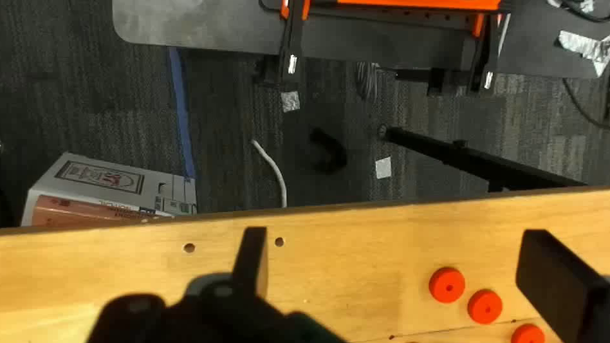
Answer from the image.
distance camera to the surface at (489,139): 1.51 m
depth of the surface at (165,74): 1.24 m
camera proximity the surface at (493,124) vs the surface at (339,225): the surface at (339,225)
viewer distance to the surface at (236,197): 1.36 m
